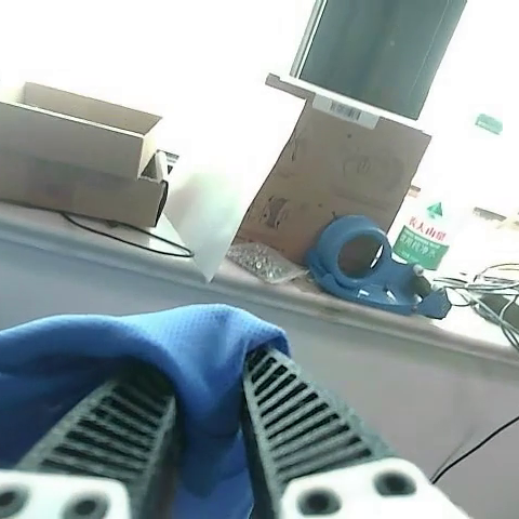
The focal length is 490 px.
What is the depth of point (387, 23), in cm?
73.3
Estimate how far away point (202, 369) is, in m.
0.112
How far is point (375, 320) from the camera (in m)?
0.566
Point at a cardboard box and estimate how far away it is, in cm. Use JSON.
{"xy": [61, 142], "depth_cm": 42.8}
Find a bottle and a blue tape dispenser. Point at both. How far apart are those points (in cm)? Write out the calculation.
Bottle: at (429, 241), depth ≈ 63.6 cm
Blue tape dispenser: at (373, 265), depth ≈ 62.5 cm
Difference in the image plane ≈ 8.1 cm
Depth difference = 63.6 − 62.5 = 1.1 cm
Straight-line distance = √(difference in the image plane² + depth difference²) = √(8.1² + 1.1²) = 8.2 cm
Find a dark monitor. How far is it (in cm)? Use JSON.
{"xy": [384, 49], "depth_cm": 74.3}
